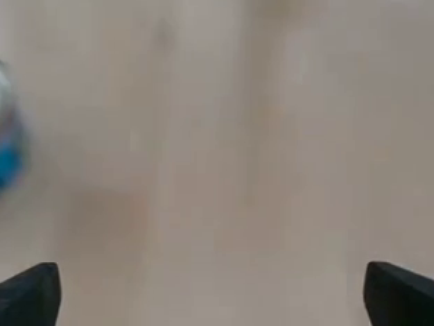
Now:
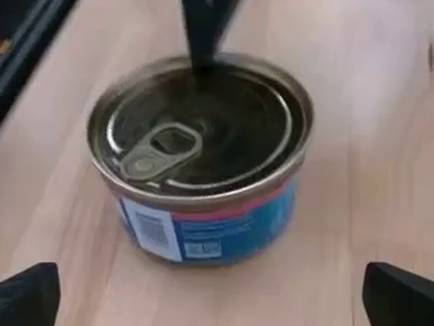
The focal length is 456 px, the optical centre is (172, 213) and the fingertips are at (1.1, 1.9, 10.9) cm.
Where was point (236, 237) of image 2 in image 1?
out of view
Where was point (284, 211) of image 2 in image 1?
[9, 161]
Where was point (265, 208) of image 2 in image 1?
out of view
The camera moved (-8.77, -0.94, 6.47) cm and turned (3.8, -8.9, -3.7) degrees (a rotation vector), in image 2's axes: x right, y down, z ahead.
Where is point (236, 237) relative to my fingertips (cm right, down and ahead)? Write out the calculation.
Same point in image 1: out of view, so can't triangulate
Depth by eye ≈ 16.7 cm
Right of the camera = (x − centre x) × depth / focal length = (236 − 172) × 16.7 / 456 = 2.3 cm
Down from the camera = (y − centre y) × depth / focal length = (237 − 213) × 16.7 / 456 = 0.9 cm
Offset = (right, down, depth) − fingertips = (2.3, 0.9, 16.7) − (1.1, 1.9, 10.9) = (1.2, -1.0, 5.8) cm
Between the fingers? no
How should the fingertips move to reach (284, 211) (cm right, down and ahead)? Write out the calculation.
Same point in image 1: (9, 161)
Lens distortion: small
With the camera's turn undone = (9, 161) rotated by (-3.8, 8.9, 3.7) degrees = (88, 185)
Disparity in x = 88 − 284 = -196 px
Pixels from centre = 88 − 172 = -84 px
Depth = (focal length × move right − pixels from centre × move ahead) / disparity = (456 × (-8.77) − (-84) × 6.47) / (-196) = (-3999.12 − (-543.48)) / (-196) = -3455.64 / (-196) = 17.6 cm
Right of the camera = (x − centre x) × depth / focal length = (284 − 172) × 17.6 / 456 = 4.3 cm
Down from the camera = (y − centre y) × depth / focal length = (211 − 213) × 17.6 / 456 = -0.1 cm
Offset = (right, down, depth) − fingertips = (4.3, -0.1, 17.6) − (1.1, 1.9, 10.9) = (3.2, -2.0, 6.7) cm
Between the fingers? no
